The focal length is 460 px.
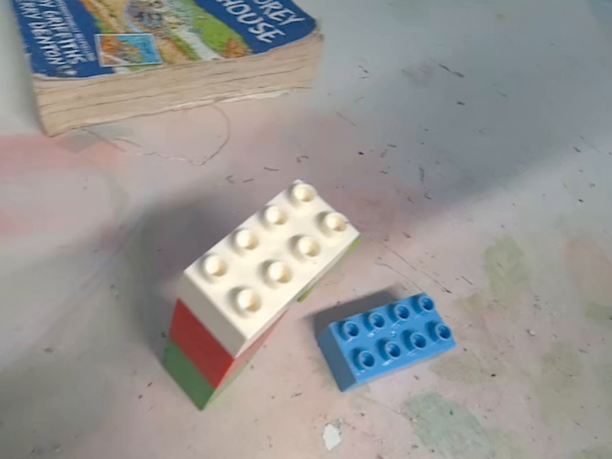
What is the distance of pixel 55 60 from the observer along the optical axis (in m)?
0.264

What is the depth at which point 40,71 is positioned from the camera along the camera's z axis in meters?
0.252

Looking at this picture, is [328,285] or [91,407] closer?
[91,407]

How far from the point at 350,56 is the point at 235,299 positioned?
0.301 m

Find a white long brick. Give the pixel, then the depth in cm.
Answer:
(270, 257), 17.2 cm

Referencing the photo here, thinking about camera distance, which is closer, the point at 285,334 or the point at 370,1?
the point at 285,334

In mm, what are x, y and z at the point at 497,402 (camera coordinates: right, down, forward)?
(100, 91, 290)

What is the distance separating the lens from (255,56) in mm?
321

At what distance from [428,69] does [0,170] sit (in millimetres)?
340

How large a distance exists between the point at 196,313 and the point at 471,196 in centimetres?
25.3

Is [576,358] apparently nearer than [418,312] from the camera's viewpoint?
No

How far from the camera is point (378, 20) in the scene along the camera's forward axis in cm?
44.9

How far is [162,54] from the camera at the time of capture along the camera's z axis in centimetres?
29.6

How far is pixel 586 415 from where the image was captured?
0.306 metres

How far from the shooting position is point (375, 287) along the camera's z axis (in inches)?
11.87

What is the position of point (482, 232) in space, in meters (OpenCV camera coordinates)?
(0.110, 0.004, 0.355)

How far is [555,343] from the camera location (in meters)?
0.326

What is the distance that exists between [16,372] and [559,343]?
314 millimetres
